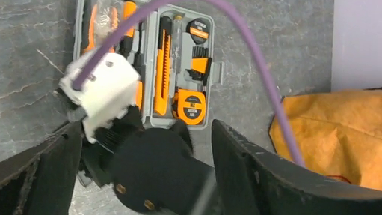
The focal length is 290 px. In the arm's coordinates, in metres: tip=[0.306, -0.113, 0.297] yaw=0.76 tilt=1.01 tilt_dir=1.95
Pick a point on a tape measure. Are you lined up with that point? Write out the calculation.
Tape measure: at (190, 105)
Where the gripper would land, going straight down: (38, 112)
Error right in the image ≈ 0.241 m
Error up in the image ≈ 0.007 m
Image right, in the arm's axes = (cos(yaw), sin(yaw)) = (cos(0.76), sin(0.76)) = (0.725, 0.689)
Image up, in the arm's axes = (-sin(yaw), cos(yaw)) = (-0.689, 0.725)
Move = error right × image right + error up × image up = 0.241 × (0.725, 0.689) + 0.007 × (-0.689, 0.725) = (0.170, 0.171) m
New position = tip + move = (0.306, -0.113) + (0.170, 0.171) = (0.476, 0.058) m
Length of the move = √(0.170² + 0.171²) = 0.241 m
Lined up (within 0.02 m)? 0.241 ≥ 0.02, so no
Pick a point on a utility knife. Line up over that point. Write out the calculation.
Utility knife: at (164, 70)
Where the gripper would land, going straight down: (38, 112)
Error right in the image ≈ 0.191 m
Error up in the image ≈ 0.064 m
Image right, in the arm's axes = (cos(yaw), sin(yaw)) = (cos(0.76), sin(0.76)) = (0.725, 0.689)
Image up, in the arm's axes = (-sin(yaw), cos(yaw)) = (-0.689, 0.725)
Move = error right × image right + error up × image up = 0.191 × (0.725, 0.689) + 0.064 × (-0.689, 0.725) = (0.094, 0.178) m
New position = tip + move = (0.306, -0.113) + (0.094, 0.178) = (0.400, 0.065) m
Length of the move = √(0.094² + 0.178²) = 0.201 m
Lined up before the move (within 0.02 m)? 0.201 ≥ 0.02, so no
